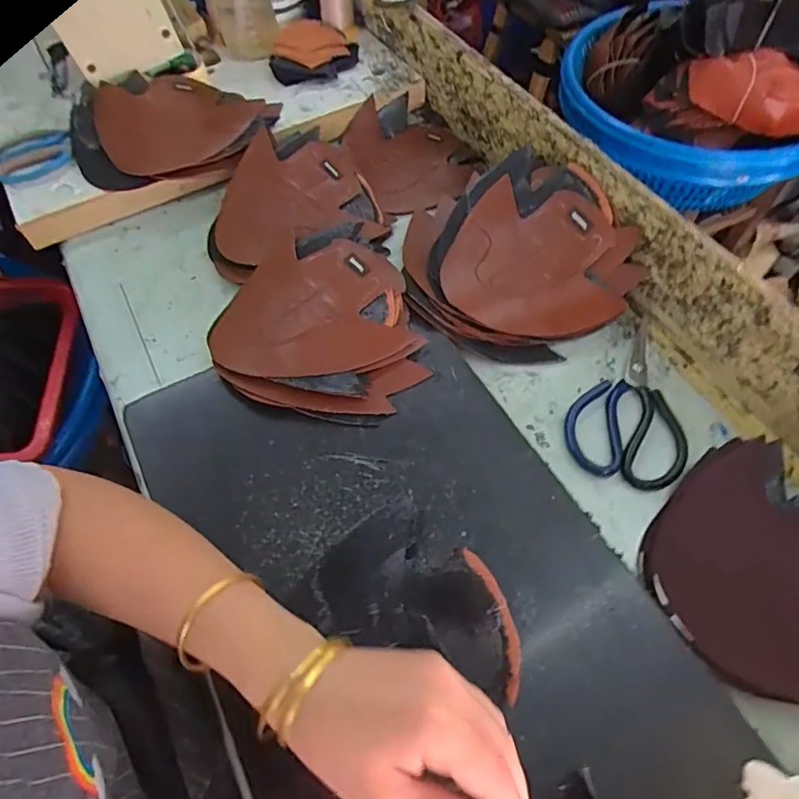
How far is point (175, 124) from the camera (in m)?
0.667
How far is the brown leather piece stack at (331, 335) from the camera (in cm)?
51.6
